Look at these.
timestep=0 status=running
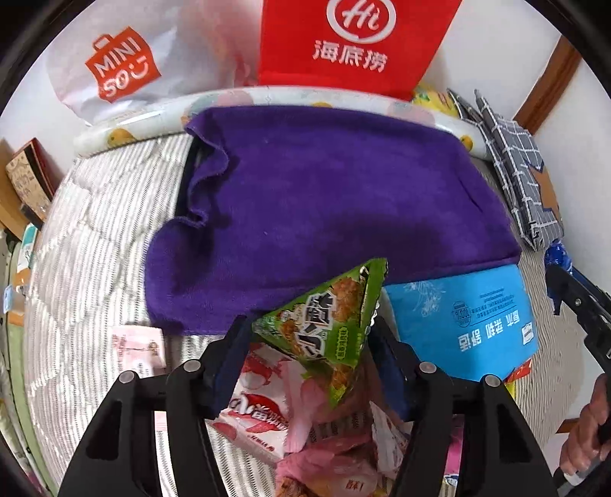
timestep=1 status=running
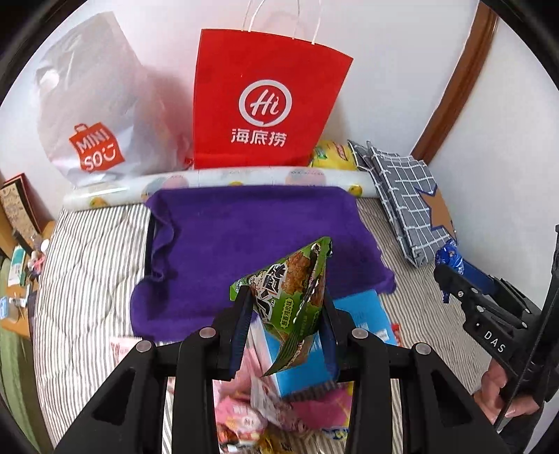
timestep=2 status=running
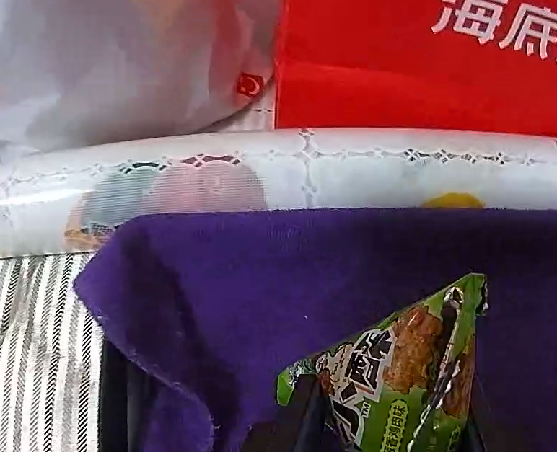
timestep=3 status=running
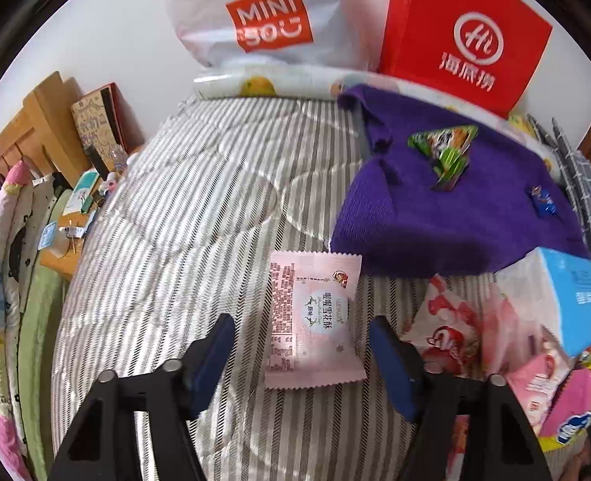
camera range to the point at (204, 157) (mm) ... 212
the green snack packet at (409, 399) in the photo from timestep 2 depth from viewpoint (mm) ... 90
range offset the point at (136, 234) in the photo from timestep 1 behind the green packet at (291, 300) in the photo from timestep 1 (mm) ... 179
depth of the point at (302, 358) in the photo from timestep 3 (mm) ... 118
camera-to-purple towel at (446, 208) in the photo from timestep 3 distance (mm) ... 181
